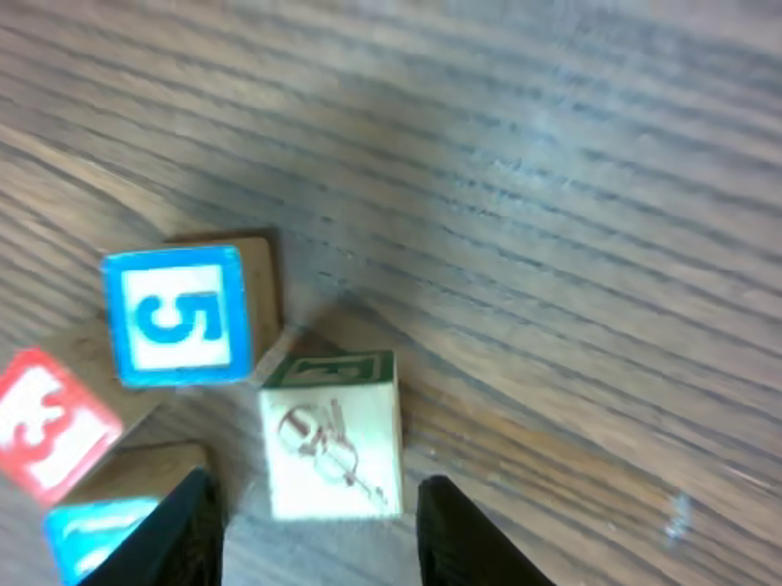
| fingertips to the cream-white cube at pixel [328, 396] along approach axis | 2.7 centimetres |
